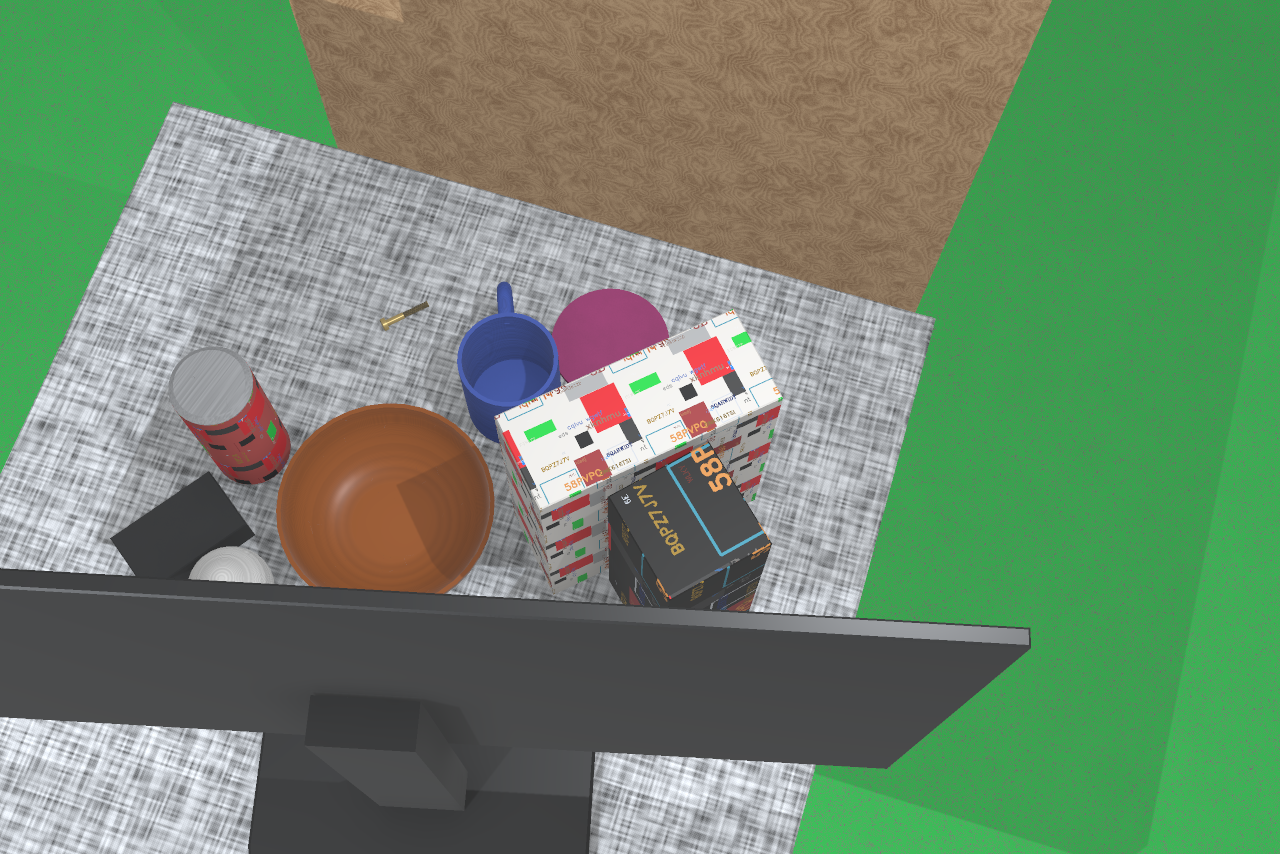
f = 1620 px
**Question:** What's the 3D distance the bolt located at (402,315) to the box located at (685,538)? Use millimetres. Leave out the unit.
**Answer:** 352

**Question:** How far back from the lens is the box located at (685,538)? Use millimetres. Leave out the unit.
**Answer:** 916

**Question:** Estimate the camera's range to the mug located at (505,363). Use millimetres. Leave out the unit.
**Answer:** 1161

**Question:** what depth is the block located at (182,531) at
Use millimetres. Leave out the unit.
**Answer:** 1091

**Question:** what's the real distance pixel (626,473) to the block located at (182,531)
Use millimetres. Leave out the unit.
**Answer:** 344

